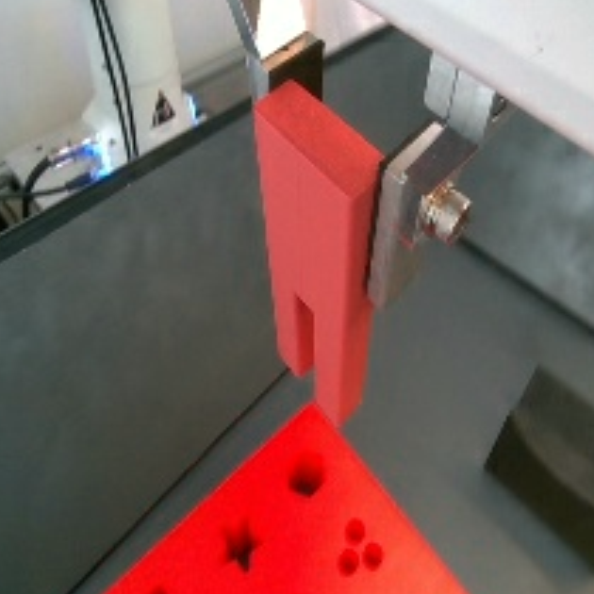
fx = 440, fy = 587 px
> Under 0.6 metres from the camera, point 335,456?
Yep.
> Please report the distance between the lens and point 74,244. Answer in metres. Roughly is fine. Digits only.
0.40
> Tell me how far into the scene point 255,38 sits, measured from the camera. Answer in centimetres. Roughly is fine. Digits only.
13
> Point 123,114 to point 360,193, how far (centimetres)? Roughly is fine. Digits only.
54
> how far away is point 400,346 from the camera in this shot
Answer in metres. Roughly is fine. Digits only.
0.53
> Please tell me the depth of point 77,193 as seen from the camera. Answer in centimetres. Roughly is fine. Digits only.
41
